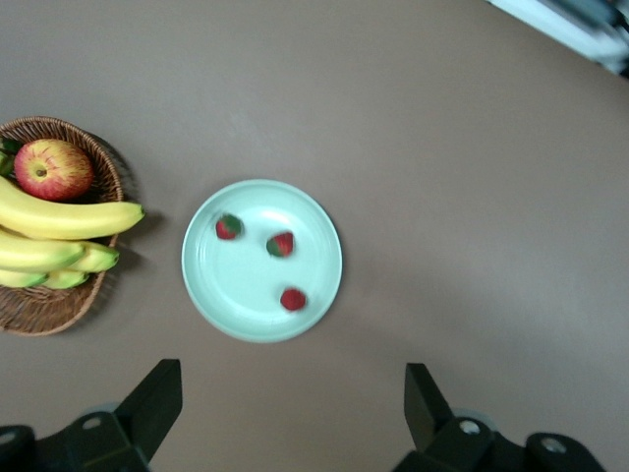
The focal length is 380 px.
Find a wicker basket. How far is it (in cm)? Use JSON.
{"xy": [59, 306], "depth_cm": 49.7}
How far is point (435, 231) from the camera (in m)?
0.475
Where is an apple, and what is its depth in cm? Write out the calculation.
Position in the image: (54, 167)
Endpoints: (54, 139), (54, 201)
Apparent size = 201 - 139 = 62 px
Actual size: about 6.9 cm
Depth = focal length * actual size / apparent size = 380 * 6.9 / 62 = 42.3 cm
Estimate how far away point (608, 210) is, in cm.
46.2
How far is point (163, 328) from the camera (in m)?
0.506
